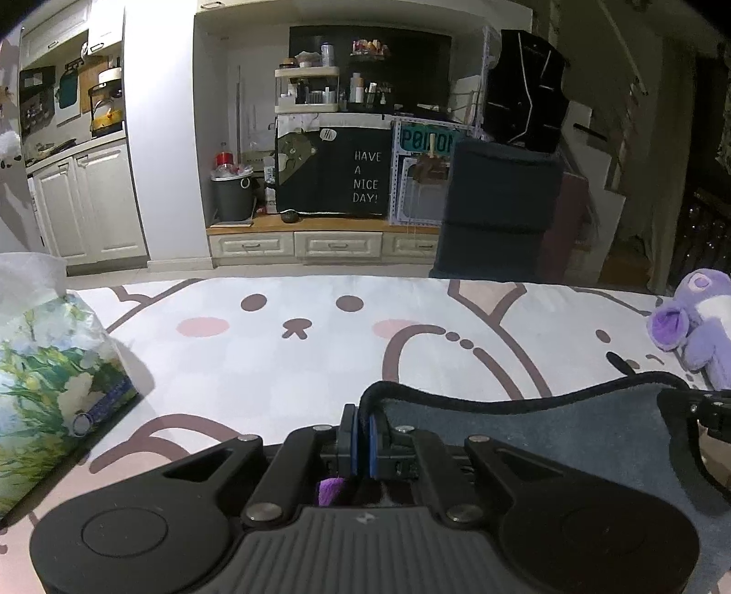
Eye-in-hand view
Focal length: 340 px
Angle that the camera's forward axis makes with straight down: 57 deg
